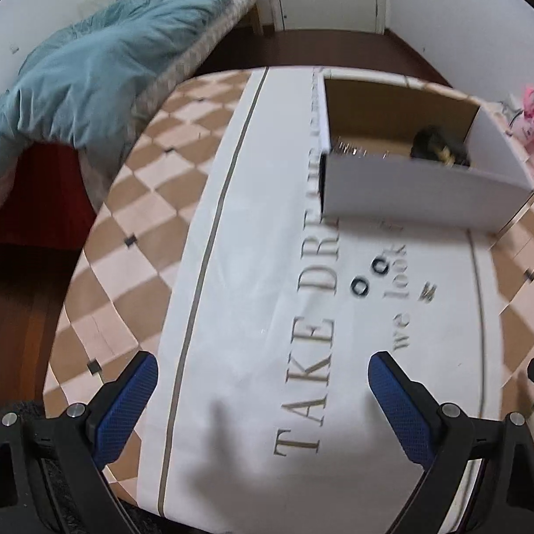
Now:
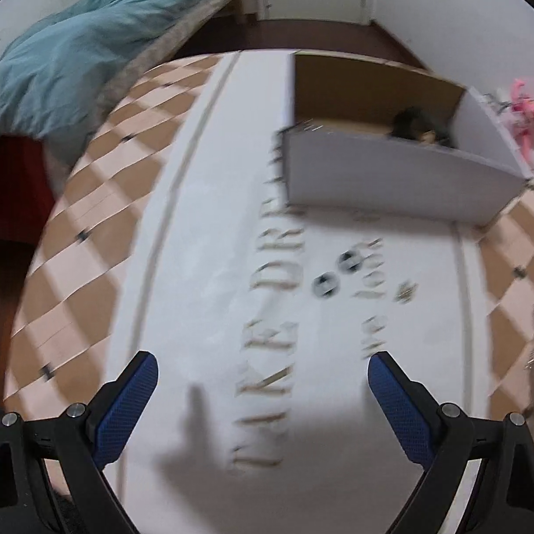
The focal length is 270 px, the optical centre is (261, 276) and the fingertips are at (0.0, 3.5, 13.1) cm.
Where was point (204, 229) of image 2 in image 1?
[249, 237]
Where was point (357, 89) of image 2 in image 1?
[382, 110]
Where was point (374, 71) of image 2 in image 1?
[397, 93]
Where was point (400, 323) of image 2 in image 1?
[423, 320]
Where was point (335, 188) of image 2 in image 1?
[365, 202]
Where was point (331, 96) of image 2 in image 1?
[358, 117]
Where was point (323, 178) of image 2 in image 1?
[355, 194]
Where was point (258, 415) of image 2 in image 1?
[300, 401]
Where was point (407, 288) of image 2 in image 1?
[429, 289]
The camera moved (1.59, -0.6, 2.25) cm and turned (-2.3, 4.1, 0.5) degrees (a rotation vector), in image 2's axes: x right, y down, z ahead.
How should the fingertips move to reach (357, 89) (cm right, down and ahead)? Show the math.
In image 1: (382, 110)
Lens distortion: too large to triangulate
Depth ≈ 18.9 cm
Right of the camera ≈ 8.7 cm
Down from the camera ≈ -16.8 cm
From the fingertips = (right, down, depth) - fingertips = (8.7, -16.8, 18.9) - (0.0, 3.5, 13.1) = (8.7, -20.3, 5.8) cm
If I closed now, would that point be between the fingertips? no
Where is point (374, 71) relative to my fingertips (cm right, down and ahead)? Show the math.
In image 1: (397, 93)
Lens distortion: too large to triangulate
Depth ≈ 16.7 cm
Right of the camera ≈ 9.8 cm
Down from the camera ≈ -17.7 cm
From the fingertips = (right, down, depth) - fingertips = (9.8, -17.7, 16.7) - (0.0, 3.5, 13.1) = (9.8, -21.2, 3.6) cm
If I closed now, would that point be between the fingertips? no
